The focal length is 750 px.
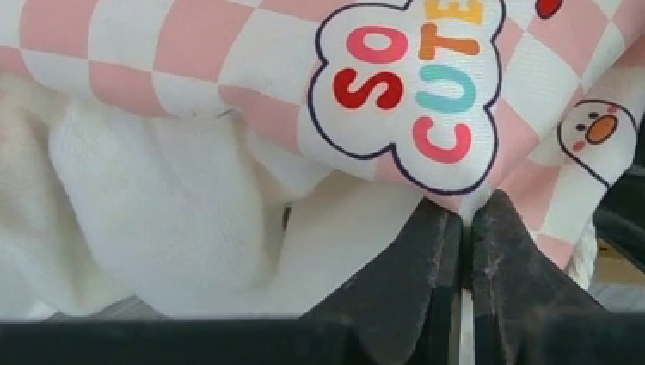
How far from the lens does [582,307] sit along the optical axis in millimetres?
78

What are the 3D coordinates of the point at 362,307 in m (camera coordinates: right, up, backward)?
(0.005, -0.014, -0.086)

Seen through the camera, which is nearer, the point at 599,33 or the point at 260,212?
the point at 599,33

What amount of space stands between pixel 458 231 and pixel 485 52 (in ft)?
0.119

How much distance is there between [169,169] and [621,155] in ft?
0.339

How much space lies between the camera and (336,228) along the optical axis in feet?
0.543

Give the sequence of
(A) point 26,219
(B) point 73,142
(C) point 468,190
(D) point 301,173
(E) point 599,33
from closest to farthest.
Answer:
(C) point 468,190
(E) point 599,33
(D) point 301,173
(B) point 73,142
(A) point 26,219

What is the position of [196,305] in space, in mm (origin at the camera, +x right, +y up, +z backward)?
(-29, -30, -196)

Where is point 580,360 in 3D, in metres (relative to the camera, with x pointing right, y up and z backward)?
(0.011, -0.008, -0.032)

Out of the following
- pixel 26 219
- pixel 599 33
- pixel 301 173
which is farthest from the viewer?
pixel 26 219

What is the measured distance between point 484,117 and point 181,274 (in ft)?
0.312

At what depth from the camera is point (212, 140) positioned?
0.570 feet

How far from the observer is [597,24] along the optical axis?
0.473 ft

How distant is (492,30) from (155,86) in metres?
0.067

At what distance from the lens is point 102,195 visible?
19.0 centimetres

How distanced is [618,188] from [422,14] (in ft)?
0.229

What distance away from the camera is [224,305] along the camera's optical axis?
192 millimetres

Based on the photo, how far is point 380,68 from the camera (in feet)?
0.426

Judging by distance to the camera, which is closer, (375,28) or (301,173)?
(375,28)

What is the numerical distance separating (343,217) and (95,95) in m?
0.057

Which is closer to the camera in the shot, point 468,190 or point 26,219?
point 468,190

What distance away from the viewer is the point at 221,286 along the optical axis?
0.189 meters

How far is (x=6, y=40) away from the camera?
6.64 inches
